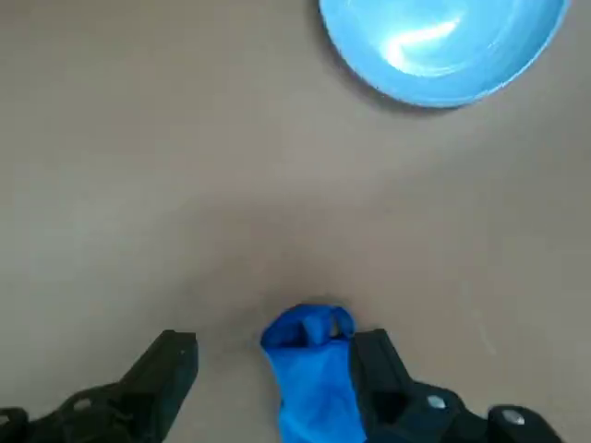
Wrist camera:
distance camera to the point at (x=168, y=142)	31.2 cm
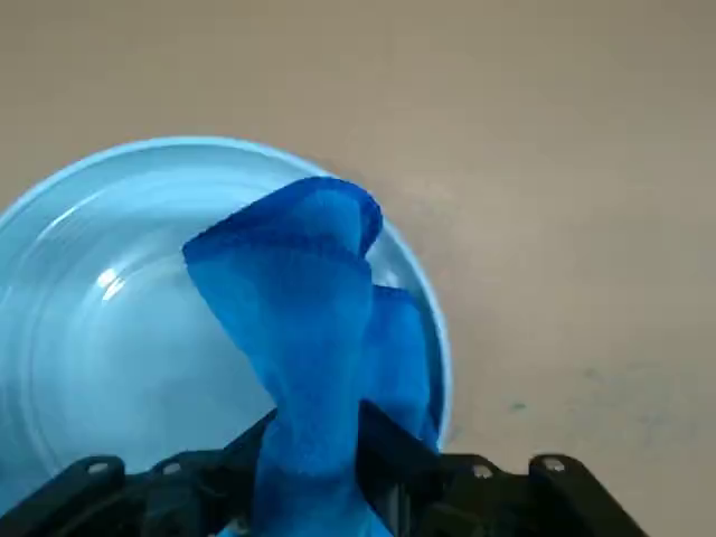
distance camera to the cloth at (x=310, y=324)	11.2 cm
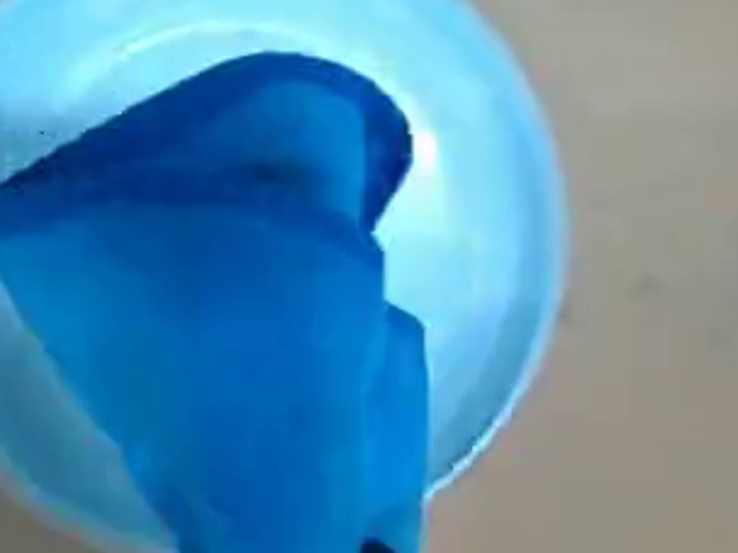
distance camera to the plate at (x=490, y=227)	30.6 cm
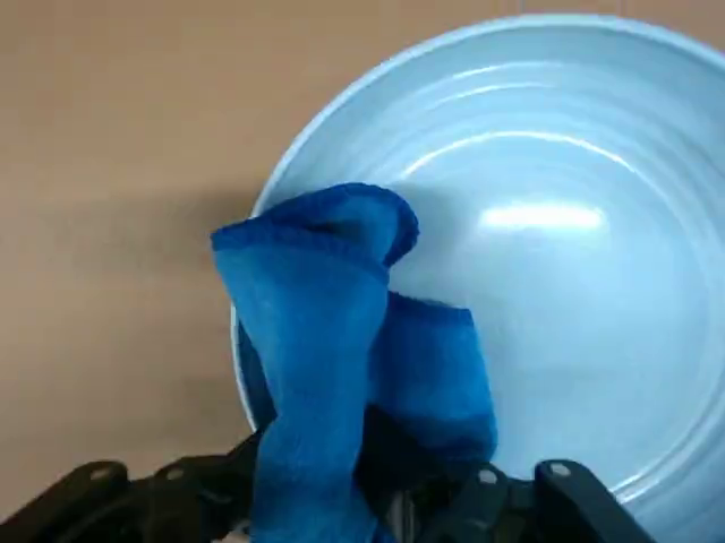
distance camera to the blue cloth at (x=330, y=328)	11.1 cm
